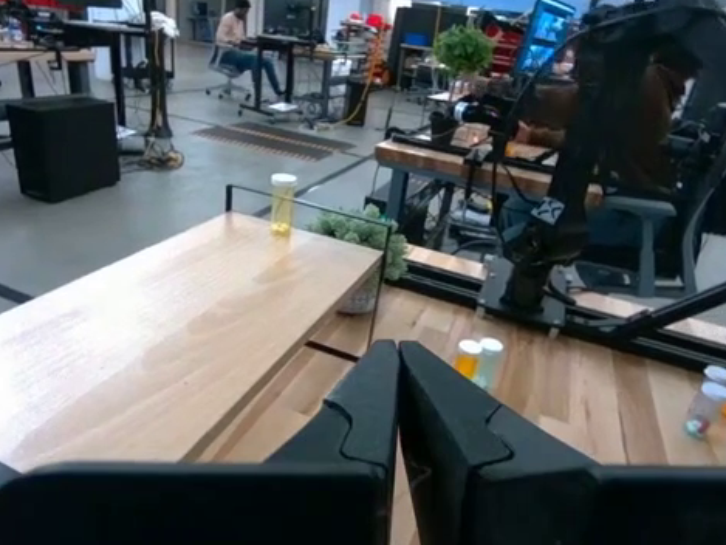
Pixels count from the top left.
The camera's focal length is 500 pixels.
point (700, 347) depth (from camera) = 27.9 inches
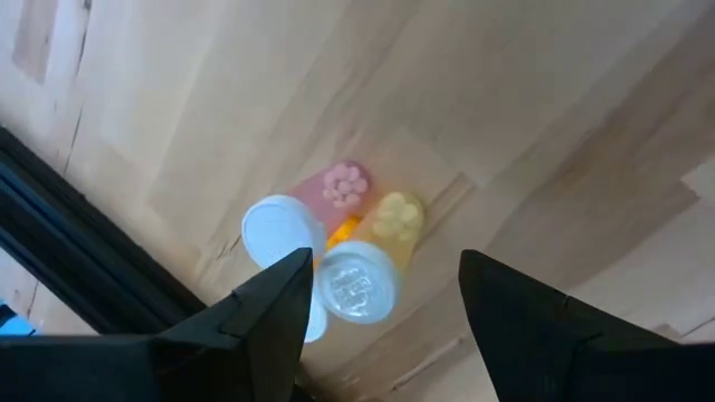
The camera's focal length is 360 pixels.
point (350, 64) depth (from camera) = 6.0 inches
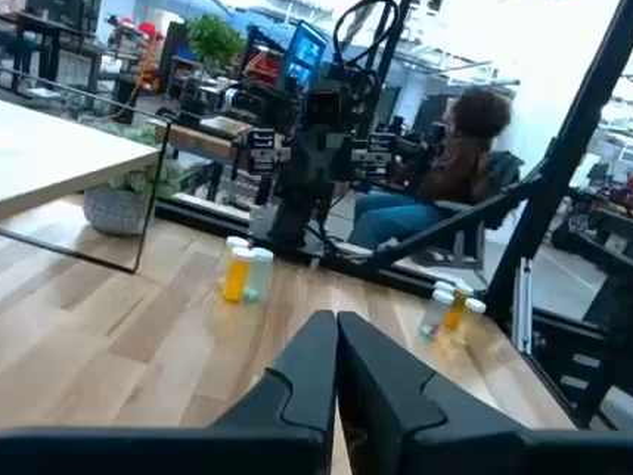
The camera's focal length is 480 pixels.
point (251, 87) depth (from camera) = 69.1 inches
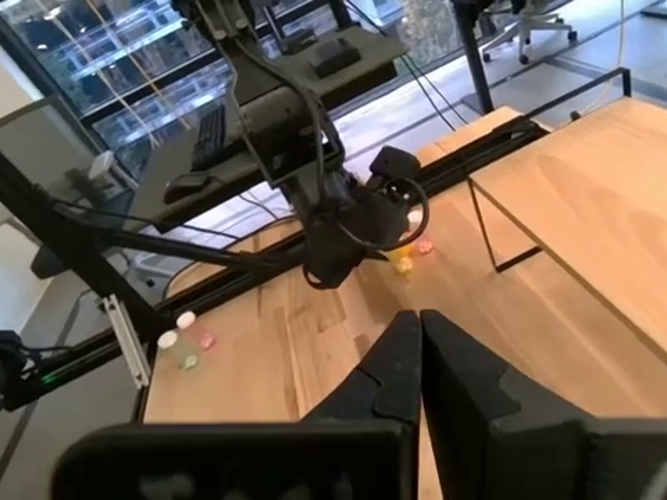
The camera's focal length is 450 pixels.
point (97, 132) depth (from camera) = 137.6 inches
